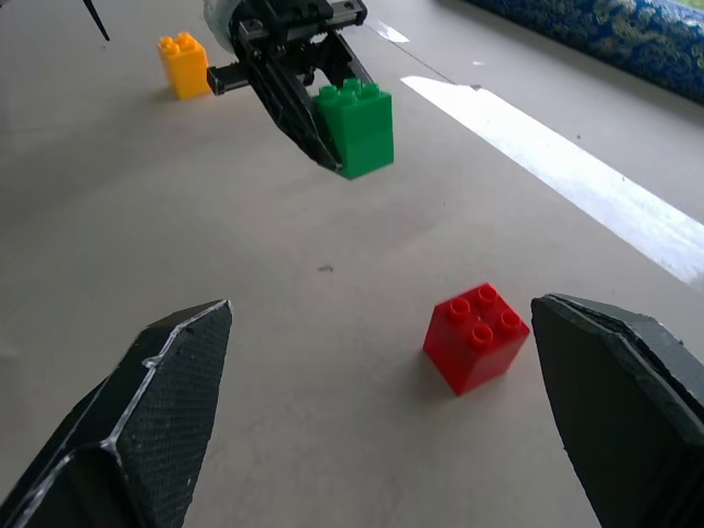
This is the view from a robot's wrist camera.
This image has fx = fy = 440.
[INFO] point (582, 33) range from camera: 40.4 cm
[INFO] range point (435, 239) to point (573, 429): 18.2 cm
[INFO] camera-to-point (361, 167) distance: 23.2 cm
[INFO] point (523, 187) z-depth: 28.7 cm
